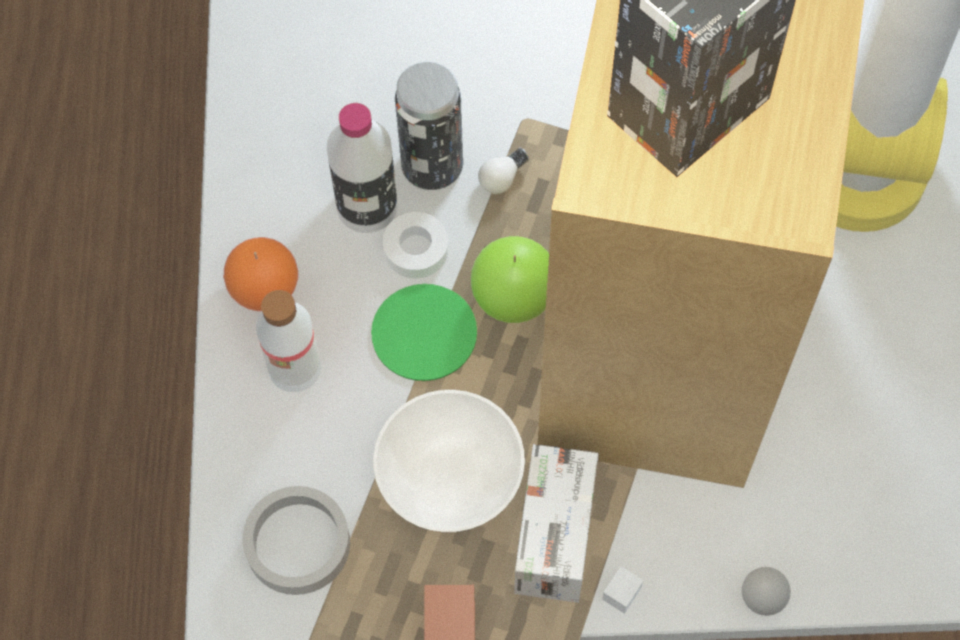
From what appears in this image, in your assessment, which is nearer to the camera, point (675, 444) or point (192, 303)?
point (675, 444)

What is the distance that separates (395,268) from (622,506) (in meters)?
0.32

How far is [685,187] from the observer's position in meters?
1.18

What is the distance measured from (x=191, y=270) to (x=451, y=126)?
1060 mm

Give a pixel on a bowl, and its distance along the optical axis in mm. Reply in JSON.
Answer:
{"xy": [448, 460], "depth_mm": 1581}

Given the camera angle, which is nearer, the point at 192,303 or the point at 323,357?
the point at 323,357

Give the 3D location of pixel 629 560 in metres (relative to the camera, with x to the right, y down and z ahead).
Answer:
(0.135, 0.217, 1.543)

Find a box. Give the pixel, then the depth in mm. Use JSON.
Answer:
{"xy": [555, 523], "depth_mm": 1485}

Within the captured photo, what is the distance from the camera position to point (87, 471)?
2.45 meters

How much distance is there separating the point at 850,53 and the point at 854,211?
447 millimetres

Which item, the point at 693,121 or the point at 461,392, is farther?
the point at 461,392

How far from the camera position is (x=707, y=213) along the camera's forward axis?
117.2cm

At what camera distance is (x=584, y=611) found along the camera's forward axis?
1522 millimetres

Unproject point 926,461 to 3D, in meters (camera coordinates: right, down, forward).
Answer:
(0.413, 0.131, 1.581)

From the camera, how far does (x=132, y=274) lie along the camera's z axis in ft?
8.47

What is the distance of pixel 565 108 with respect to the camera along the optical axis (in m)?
1.75

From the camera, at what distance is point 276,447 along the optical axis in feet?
5.22

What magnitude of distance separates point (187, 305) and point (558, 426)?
1.16 m

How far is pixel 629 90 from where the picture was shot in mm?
1153
